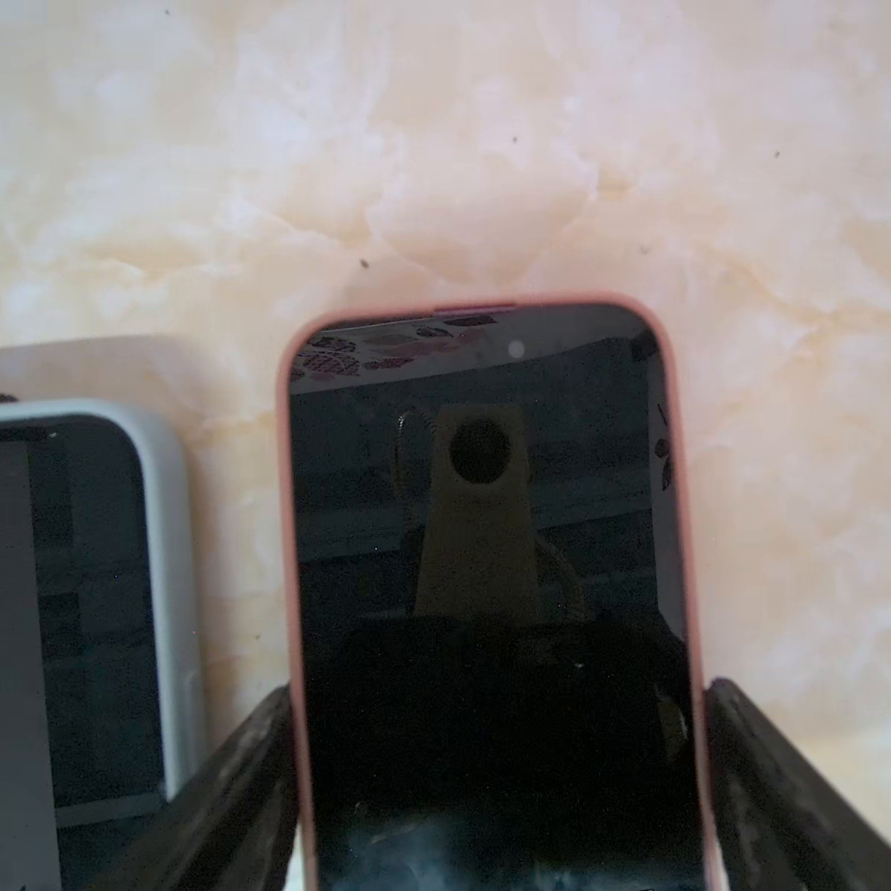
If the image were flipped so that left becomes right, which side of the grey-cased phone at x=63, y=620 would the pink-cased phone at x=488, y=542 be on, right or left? left
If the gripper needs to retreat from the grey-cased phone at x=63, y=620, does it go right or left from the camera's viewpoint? right
